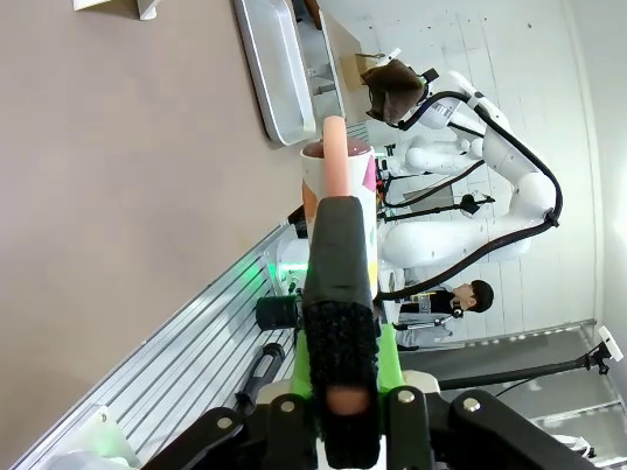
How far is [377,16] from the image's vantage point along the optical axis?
3309mm

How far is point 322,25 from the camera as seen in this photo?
202.0 centimetres

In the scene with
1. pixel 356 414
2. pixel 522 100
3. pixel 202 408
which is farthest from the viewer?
pixel 522 100

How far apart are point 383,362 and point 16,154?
0.326 m

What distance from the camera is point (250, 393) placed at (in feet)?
2.684

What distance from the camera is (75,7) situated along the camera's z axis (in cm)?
34.2

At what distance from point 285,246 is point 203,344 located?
440 mm

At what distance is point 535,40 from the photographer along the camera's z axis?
2.991 m

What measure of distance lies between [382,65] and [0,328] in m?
0.830

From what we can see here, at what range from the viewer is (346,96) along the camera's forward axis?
2.169 meters

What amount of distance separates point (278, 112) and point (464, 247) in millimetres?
515

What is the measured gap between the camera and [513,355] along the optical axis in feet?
11.522

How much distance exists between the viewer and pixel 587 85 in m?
2.920

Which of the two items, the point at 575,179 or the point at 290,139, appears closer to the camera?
the point at 290,139

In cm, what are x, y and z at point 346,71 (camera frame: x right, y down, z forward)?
(17.5, -91.5, 223.3)

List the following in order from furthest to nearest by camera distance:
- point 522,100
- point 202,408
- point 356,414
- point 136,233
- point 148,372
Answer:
point 522,100
point 202,408
point 148,372
point 136,233
point 356,414

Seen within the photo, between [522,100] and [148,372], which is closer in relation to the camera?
[148,372]

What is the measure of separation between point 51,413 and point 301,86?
3.008 ft

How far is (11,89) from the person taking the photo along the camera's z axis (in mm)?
275

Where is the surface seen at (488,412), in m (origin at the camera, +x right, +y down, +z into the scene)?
(0.044, 0.045, 0.094)

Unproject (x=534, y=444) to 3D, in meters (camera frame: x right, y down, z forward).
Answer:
(0.051, 0.049, 0.081)

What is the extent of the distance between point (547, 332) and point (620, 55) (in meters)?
2.661

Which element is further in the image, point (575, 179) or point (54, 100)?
point (575, 179)
